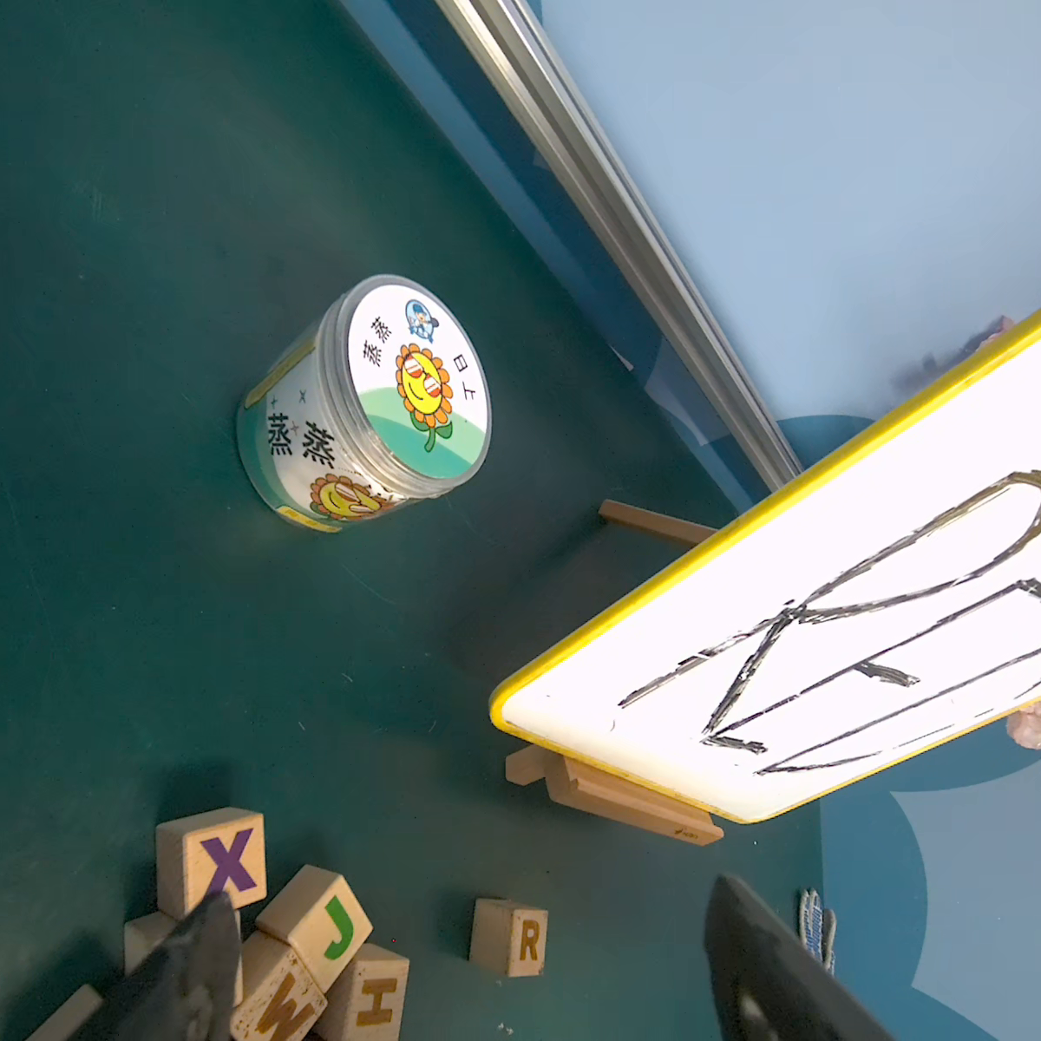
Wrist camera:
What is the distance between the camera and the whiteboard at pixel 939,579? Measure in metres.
about 0.264 m

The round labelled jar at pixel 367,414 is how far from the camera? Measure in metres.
about 0.212 m

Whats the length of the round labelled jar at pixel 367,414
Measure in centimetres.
about 11.2 cm

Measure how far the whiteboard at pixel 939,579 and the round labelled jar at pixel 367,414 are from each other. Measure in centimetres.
about 26.3 cm

